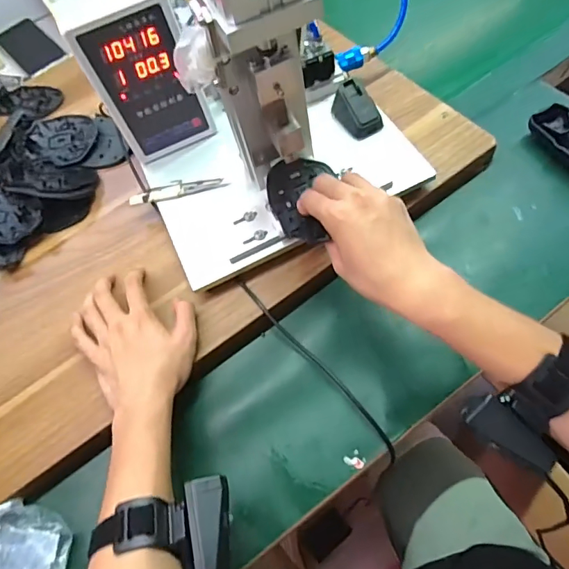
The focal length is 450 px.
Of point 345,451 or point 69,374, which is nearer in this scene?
point 345,451

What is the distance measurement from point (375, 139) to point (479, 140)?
13.0 centimetres

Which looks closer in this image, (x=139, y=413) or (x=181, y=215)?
(x=139, y=413)

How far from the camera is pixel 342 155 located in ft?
1.784

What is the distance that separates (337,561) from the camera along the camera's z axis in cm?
100.4

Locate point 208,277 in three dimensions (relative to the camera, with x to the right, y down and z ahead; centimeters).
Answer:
(-8.2, -0.8, 49.3)

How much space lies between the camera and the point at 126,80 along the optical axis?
0.501m

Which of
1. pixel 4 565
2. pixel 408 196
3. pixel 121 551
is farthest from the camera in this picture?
pixel 408 196

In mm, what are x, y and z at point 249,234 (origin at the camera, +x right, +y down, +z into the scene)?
(-38, -55, 496)

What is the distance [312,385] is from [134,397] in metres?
0.176

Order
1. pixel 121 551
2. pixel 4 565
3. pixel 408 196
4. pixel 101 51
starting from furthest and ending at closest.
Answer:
1. pixel 408 196
2. pixel 101 51
3. pixel 4 565
4. pixel 121 551

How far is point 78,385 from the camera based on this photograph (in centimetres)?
47.8

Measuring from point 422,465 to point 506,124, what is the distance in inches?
18.35

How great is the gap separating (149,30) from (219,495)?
1.483 feet

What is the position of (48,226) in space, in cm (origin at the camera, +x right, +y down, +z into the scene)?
(-30.4, -7.6, 59.6)

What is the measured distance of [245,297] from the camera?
0.500 metres

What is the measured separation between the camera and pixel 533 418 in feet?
1.110

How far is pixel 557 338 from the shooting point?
1.124 feet

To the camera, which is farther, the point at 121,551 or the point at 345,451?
the point at 345,451

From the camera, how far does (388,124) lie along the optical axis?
55.5cm

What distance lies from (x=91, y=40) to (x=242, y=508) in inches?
18.91

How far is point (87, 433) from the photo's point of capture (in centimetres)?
45.7

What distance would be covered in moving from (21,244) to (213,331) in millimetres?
290
